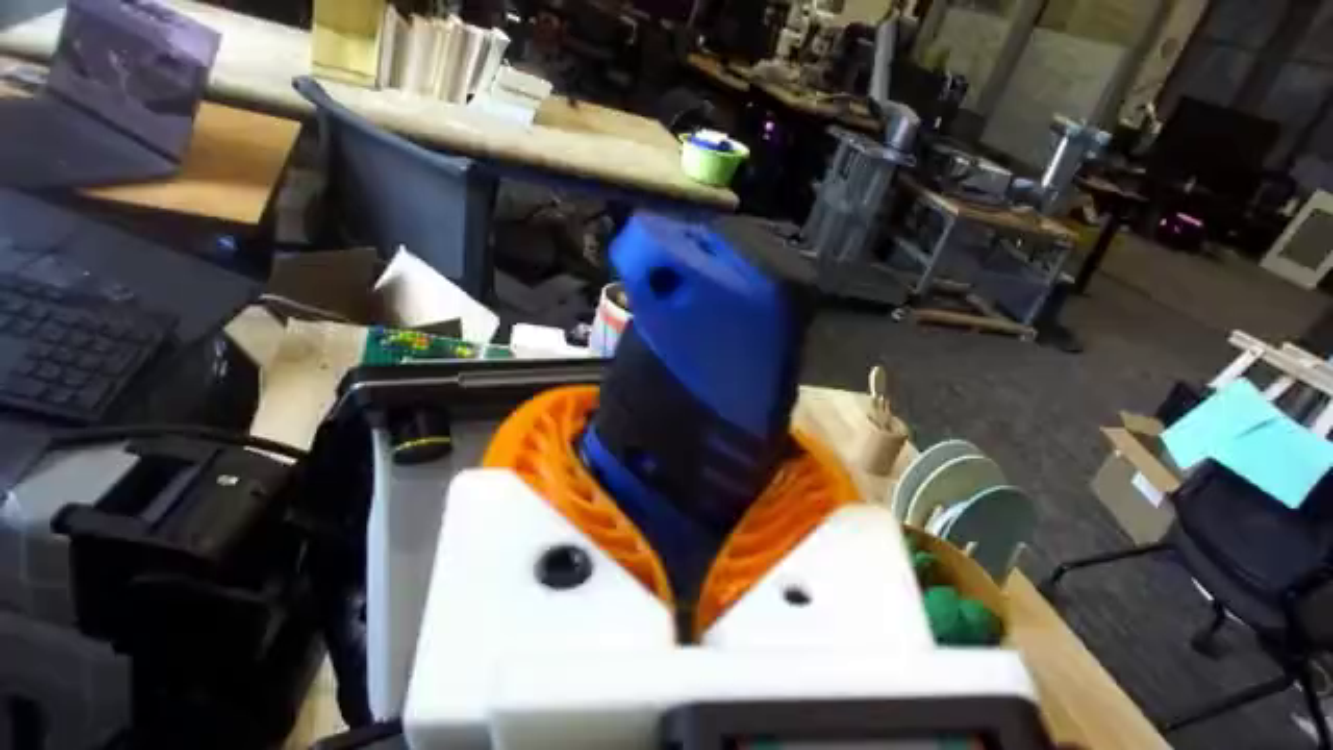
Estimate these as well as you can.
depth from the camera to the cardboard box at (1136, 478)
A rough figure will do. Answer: 295 cm
